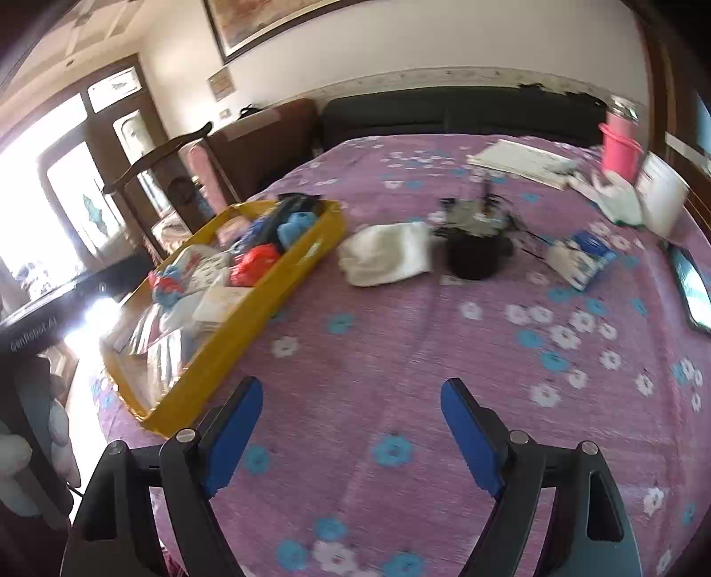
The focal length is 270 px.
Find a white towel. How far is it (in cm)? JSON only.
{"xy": [381, 253], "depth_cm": 25.4}
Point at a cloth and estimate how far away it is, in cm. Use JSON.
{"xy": [351, 461], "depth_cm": 15.2}
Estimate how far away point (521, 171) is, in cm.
36.6
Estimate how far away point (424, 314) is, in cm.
22.0
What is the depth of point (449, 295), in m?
0.227
